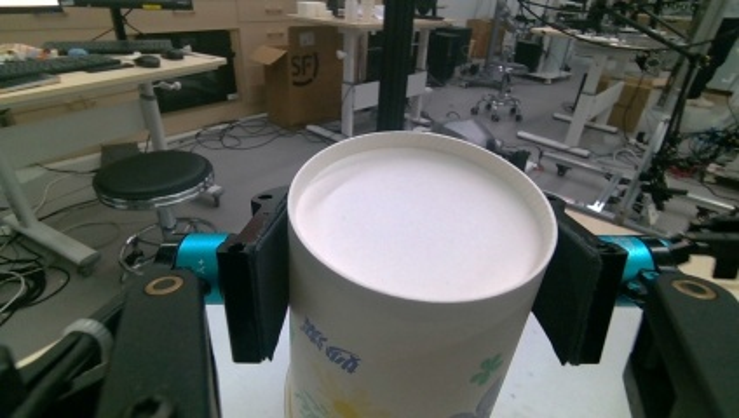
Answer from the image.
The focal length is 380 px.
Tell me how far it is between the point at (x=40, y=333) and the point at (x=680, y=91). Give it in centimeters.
232.2cm
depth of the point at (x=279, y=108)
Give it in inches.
102.8in
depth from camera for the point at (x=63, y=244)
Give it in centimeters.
134.1cm
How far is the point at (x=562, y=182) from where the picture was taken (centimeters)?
218.7cm
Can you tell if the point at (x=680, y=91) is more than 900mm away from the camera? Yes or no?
Yes
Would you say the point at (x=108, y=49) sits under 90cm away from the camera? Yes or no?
No
